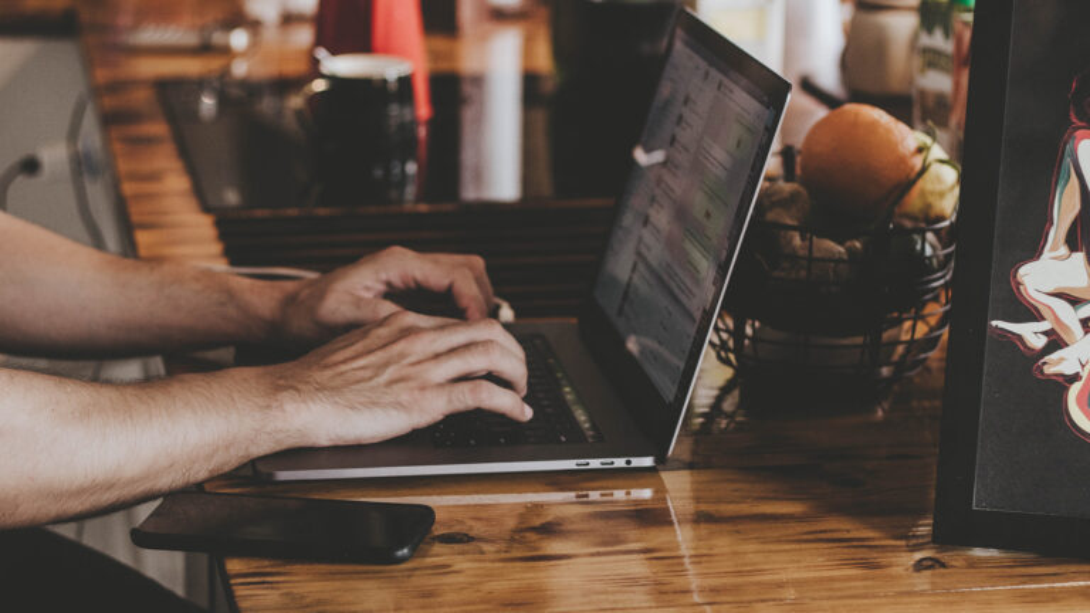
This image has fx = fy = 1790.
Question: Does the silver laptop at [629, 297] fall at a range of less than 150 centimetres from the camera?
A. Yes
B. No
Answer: A

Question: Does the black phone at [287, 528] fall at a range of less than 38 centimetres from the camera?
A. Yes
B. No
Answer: B

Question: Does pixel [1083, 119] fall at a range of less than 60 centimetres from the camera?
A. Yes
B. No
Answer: B

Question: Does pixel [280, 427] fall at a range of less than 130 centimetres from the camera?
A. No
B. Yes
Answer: B

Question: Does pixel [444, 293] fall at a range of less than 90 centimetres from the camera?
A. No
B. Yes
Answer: A

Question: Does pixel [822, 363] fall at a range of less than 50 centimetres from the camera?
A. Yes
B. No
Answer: B

